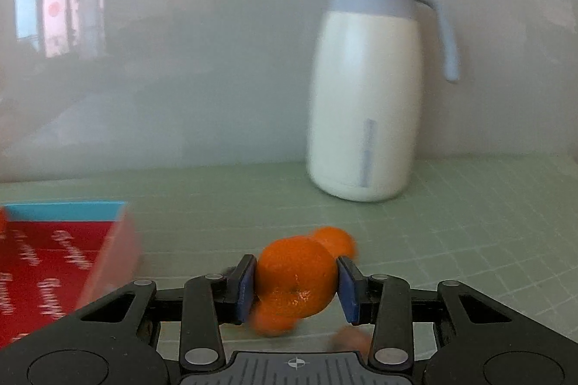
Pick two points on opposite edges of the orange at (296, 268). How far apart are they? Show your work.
Physical size ≈ 3.4 cm
Edge pixels: (296, 236), (296, 317)
Size in the image = 317 − 236 = 81 px
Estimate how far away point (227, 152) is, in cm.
46.6
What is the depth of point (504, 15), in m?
0.400
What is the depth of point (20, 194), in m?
0.369
